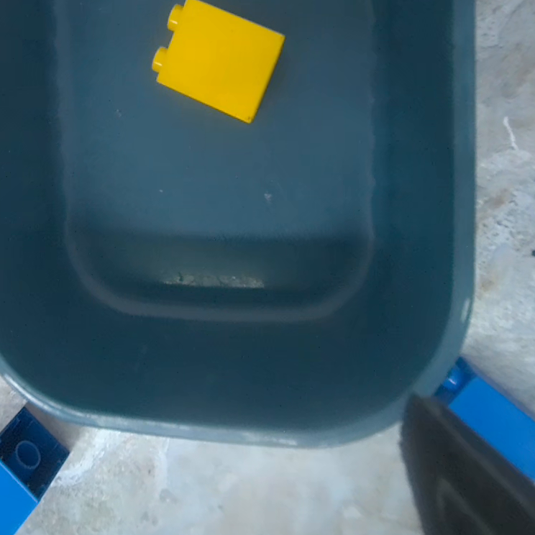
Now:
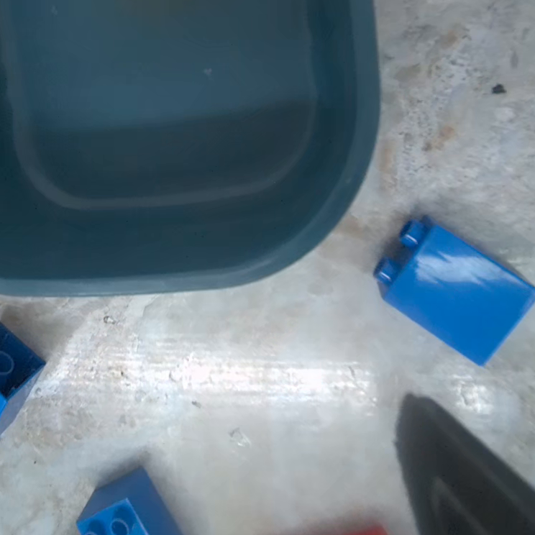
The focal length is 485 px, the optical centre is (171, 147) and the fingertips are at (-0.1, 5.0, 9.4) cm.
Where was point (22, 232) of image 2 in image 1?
[75, 343]
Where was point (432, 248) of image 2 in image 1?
[470, 393]
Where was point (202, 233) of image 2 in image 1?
[262, 366]
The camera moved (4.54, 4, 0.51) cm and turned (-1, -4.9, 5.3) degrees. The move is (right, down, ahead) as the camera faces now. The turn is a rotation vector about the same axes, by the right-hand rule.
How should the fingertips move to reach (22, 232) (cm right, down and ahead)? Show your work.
Same point in image 1: (75, 343)
Lens distortion: small
Corrected for the turn = (75, 343) rotated by (1, 4.9, -5.3) degrees = (136, 337)
Parallax in x = 136 - 22 = 114 px
Pixels from centre = 136 - 171 = -35 px
Depth = (focal length * move right - pixels from centre * move ahead) / parallax = (485 * 4.54 - (-35) * 0.51) / 114 = (2201.9 - (-17.85)) / 114 = 2219.75 / 114 = 19.5 cm
Right of the camera: about -6.0 cm
Down from the camera: about 3.2 cm
Offset = (right, down, depth) - fingertips = (-6.0, 3.2, 19.5) - (-0.1, 5.0, 9.4) = (-5.9, -1.8, 10.1) cm
Between the fingers? no
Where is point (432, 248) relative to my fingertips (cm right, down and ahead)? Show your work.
Same point in image 1: (470, 393)
Lens distortion: small
Corrected for the turn = (470, 393) rotated by (1, 4.9, -5.3) degrees = (550, 365)
Parallax in x = 550 - 432 = 118 px
Pixels from centre = 550 - 171 = 379 px
Depth = (focal length * move right - pixels from centre * move ahead) / parallax = (485 * 4.54 - 379 * 0.51) / 118 = (2201.9 - 193.29) / 118 = 2008.61 / 118 = 17.0 cm
Right of the camera: about 9.2 cm
Down from the camera: about 3.3 cm
Offset = (right, down, depth) - fingertips = (9.2, 3.3, 17.0) - (-0.1, 5.0, 9.4) = (9.3, -1.7, 7.6) cm
Between the fingers? no
